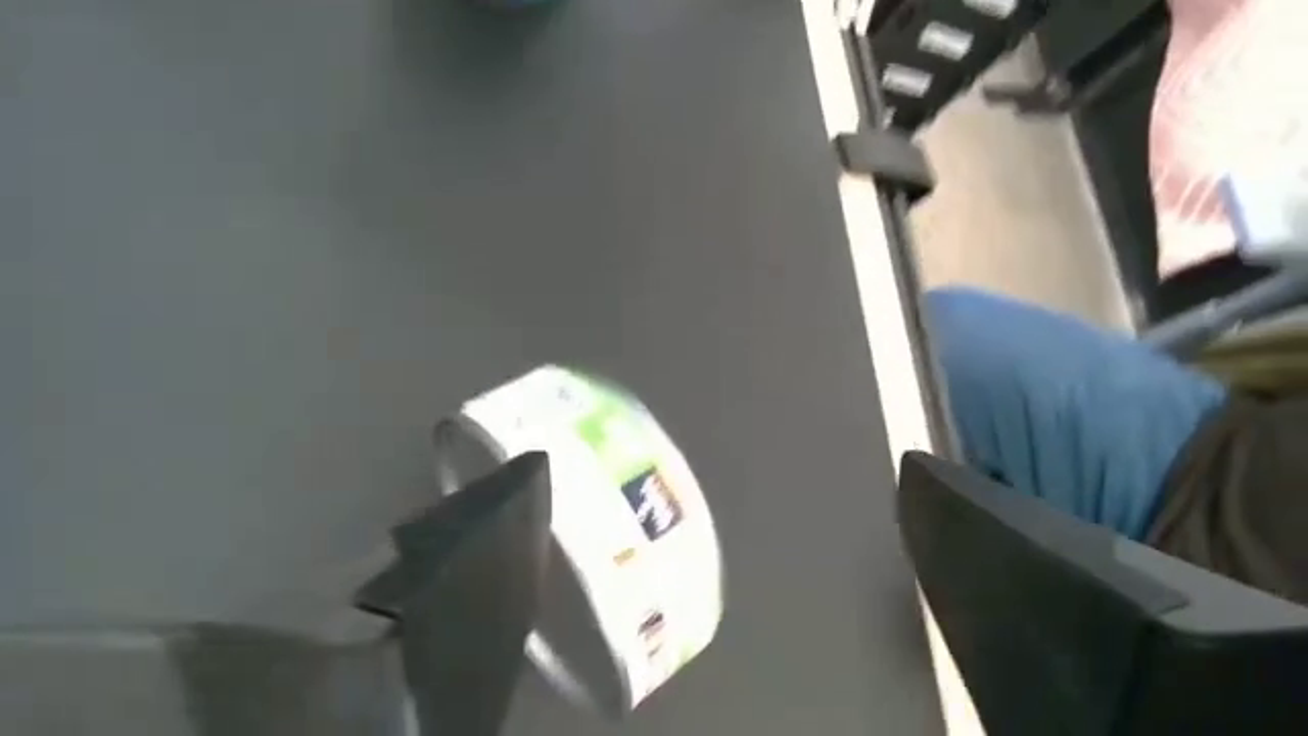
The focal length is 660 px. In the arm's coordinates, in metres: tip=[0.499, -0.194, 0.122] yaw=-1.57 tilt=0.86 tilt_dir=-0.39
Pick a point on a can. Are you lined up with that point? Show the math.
Can: at (593, 538)
Spot straight below the gripper: (648, 525)
Error right in the picture ≈ -0.011 m
Error up in the picture ≈ -0.004 m
Picture right, in the arm's axes = (cos(yaw), sin(yaw)) = (cos(-1.57), sin(-1.57)) = (0.001, -1.000)
Picture up, in the arm's axes = (-sin(yaw), cos(yaw)) = (1.000, 0.001)
Move = error right * picture right + error up * picture up = -0.011 * (0.001, -1.000) + (-0.004) * (1.000, 0.001) = (-0.004, 0.011) m
Target = tip + move = (0.499, -0.194) + (-0.004, 0.011) = (0.495, -0.183) m
Length of the move = sqrt((-0.004)^2 + 0.011^2) = 0.012 m
Lined up (within 0.02 m)? 0.012 < 0.02, so yes
